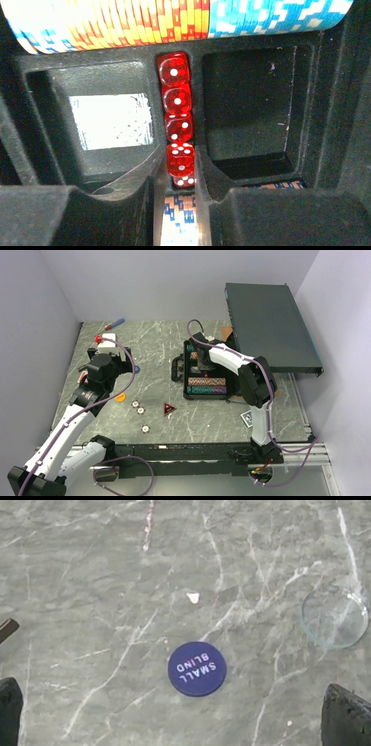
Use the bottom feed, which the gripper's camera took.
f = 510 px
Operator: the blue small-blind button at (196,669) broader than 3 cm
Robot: yep
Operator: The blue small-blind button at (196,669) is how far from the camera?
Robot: about 42.0 cm
